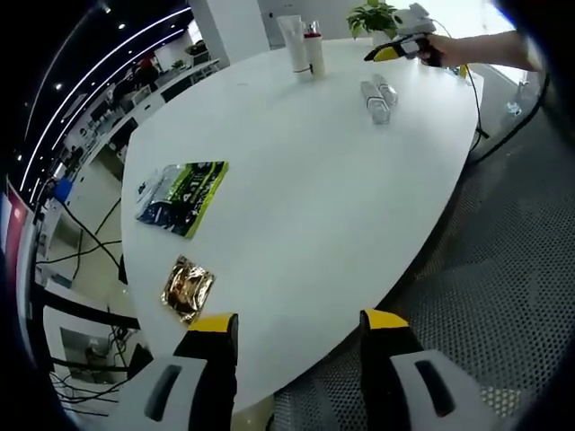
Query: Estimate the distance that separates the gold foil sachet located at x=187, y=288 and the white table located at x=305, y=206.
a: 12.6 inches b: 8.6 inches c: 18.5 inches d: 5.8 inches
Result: d
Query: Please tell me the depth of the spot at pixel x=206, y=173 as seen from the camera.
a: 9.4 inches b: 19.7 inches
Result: a
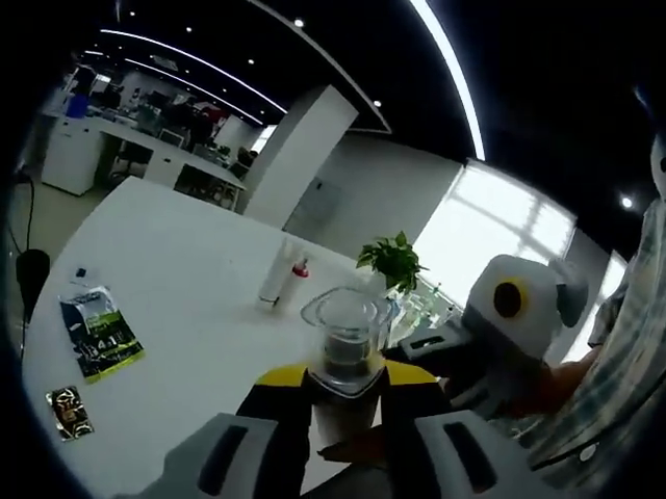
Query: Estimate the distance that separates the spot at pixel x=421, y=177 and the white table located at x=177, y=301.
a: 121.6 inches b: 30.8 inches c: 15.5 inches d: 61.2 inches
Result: a
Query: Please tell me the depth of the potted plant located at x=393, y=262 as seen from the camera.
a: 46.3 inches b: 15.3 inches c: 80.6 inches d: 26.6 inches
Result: a
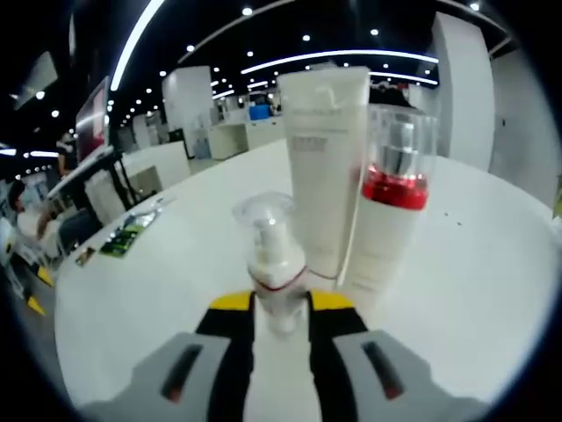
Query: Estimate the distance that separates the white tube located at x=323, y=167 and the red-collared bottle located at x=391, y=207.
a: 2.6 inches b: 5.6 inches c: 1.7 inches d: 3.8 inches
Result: c
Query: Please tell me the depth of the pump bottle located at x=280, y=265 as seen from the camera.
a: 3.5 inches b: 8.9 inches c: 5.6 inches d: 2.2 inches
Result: a
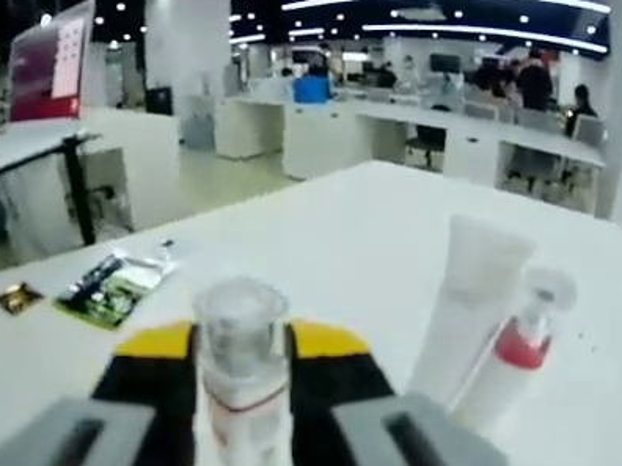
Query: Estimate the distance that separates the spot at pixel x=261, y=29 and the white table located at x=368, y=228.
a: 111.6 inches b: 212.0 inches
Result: b
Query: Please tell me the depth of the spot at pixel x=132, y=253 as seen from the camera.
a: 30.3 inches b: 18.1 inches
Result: b
